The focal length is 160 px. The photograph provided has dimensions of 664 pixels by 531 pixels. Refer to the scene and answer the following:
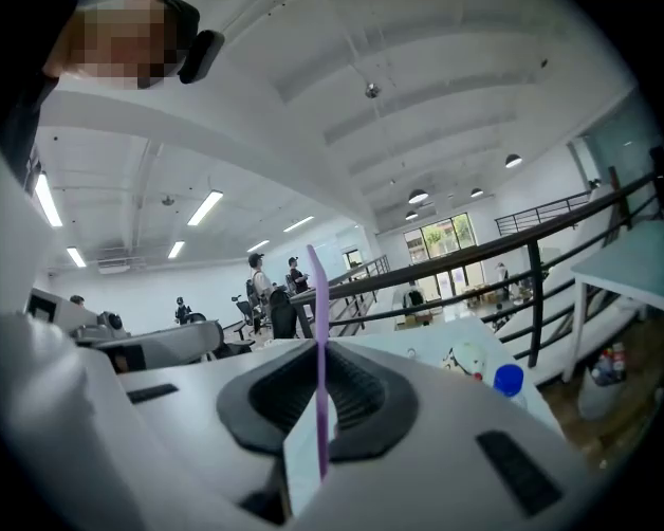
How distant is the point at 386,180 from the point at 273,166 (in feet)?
16.650

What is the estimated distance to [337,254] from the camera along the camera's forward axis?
5885 millimetres

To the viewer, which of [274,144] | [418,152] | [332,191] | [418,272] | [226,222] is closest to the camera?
[418,272]

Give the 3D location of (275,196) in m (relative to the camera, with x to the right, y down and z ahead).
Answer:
(-1.702, -2.096, 4.455)

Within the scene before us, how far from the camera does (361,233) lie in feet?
18.993

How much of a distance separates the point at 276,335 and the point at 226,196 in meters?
3.925

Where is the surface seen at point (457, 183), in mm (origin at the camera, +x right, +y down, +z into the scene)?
(5456, -3544, 5499)

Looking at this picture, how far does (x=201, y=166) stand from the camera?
2278mm

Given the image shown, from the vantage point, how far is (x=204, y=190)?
295.0cm

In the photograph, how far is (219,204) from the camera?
371.1cm

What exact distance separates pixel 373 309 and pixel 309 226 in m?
4.306

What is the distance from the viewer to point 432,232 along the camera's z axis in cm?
633.8

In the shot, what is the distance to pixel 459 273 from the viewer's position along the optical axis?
22.651 ft

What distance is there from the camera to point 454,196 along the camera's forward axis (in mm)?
5832

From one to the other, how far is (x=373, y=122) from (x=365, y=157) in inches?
48.40

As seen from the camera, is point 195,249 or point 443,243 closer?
point 195,249

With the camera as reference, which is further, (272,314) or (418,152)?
(418,152)
